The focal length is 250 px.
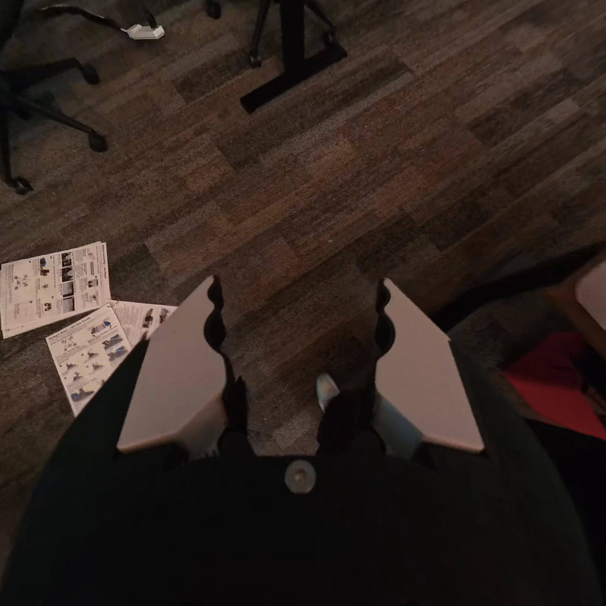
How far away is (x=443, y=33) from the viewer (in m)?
1.284

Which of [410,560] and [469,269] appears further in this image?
[469,269]

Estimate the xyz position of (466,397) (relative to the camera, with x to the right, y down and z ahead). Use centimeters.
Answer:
(4.5, 2.6, 7.0)

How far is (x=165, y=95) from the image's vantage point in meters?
1.218

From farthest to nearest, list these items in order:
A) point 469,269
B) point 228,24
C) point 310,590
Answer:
point 228,24 > point 469,269 > point 310,590

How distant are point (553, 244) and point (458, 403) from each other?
1453mm

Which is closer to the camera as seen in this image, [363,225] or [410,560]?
[410,560]

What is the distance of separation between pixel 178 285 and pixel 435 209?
1.138 meters

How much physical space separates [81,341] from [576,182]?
2.194 meters

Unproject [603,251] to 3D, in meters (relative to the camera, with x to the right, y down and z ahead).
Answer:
(0.403, -0.069, 0.342)

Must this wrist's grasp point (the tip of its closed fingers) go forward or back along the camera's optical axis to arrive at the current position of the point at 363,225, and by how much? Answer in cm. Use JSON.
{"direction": "forward", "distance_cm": 94.0}

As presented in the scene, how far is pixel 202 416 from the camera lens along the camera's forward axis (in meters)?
0.065

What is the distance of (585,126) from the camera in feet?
3.865

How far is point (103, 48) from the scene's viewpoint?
1.268m

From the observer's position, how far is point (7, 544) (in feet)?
2.868

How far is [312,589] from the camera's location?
0.038 m

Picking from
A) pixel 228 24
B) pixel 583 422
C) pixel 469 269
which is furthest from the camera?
pixel 228 24

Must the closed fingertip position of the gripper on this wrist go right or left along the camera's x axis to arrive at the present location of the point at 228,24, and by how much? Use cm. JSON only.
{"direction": "left", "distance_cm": 38.0}

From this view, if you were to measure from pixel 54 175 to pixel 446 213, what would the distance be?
1.746 m

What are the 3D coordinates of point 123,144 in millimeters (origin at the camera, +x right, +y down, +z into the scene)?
(-825, -727, 1167)

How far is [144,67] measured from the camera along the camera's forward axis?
124.7 cm

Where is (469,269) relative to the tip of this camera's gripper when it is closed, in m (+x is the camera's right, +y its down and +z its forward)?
(0.691, -0.123, 0.901)

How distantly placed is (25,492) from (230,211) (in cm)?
127.8

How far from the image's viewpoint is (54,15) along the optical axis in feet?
4.295

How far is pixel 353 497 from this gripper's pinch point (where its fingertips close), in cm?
11.7

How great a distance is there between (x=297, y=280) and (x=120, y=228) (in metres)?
0.791
